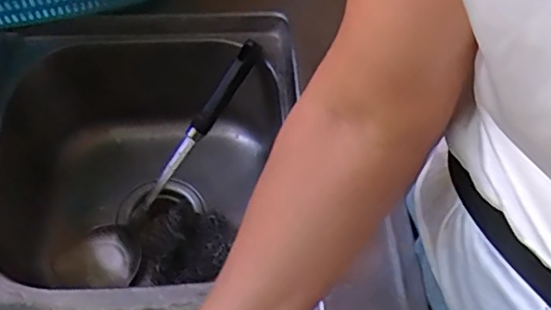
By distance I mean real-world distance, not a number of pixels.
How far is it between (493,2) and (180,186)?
58.7 cm

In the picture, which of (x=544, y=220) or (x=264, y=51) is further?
(x=264, y=51)

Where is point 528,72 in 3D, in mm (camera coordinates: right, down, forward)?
(95, -31, 222)

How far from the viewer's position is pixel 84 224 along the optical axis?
742mm

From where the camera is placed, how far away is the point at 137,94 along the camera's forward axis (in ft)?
2.50

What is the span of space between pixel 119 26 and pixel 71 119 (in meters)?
0.13

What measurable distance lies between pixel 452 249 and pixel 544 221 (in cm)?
11.1

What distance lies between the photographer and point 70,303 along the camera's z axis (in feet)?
1.71

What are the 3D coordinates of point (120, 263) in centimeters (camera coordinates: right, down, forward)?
(-18.5, 13.0, 70.3)

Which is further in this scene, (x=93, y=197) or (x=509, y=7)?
(x=93, y=197)

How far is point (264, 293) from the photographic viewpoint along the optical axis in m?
0.39

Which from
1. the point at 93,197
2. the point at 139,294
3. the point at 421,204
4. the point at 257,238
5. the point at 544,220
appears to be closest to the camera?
the point at 544,220

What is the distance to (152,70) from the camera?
74.4cm

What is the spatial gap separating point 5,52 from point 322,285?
488 mm

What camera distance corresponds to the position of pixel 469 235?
1.263ft

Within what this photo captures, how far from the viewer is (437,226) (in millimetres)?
427

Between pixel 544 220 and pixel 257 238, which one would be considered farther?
pixel 257 238

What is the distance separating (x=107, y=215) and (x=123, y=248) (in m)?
0.06

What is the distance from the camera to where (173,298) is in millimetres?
529

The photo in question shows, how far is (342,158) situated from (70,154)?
0.51 meters

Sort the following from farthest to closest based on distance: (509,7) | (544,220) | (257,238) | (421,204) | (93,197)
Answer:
1. (93,197)
2. (421,204)
3. (257,238)
4. (544,220)
5. (509,7)

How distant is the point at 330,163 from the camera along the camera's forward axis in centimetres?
36.0

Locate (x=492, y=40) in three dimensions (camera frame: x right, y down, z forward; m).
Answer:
(0.082, -0.044, 0.223)
